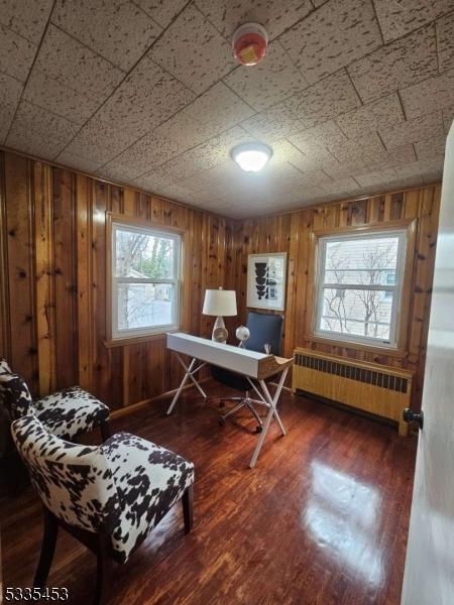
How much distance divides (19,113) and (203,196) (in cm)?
163

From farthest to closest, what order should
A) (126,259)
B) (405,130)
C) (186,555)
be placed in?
(126,259) → (405,130) → (186,555)

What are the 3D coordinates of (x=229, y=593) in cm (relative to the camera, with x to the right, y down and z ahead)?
(1, 130, 113)

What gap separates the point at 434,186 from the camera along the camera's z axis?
2.26m

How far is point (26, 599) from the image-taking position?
1.09 metres

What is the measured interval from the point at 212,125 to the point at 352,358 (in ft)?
8.33

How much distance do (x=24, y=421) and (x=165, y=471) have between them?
68 centimetres

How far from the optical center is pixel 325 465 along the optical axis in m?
1.95

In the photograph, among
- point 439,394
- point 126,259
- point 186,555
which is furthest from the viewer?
point 126,259

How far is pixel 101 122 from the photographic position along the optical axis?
1535 mm

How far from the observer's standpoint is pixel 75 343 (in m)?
2.32

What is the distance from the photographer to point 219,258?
360 cm

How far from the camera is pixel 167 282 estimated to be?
304cm

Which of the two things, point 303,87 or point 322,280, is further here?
point 322,280

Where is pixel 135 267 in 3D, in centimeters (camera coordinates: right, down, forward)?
(-100, -38, 276)

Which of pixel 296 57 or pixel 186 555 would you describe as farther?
pixel 186 555

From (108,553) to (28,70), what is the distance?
6.89 feet

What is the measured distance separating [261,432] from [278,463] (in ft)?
0.92

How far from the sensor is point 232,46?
101 centimetres

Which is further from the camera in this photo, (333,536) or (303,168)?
(303,168)

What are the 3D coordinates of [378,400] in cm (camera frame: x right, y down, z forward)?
(151, 98, 251)

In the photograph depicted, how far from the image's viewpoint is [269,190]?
2559 millimetres

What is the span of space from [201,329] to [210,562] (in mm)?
2369
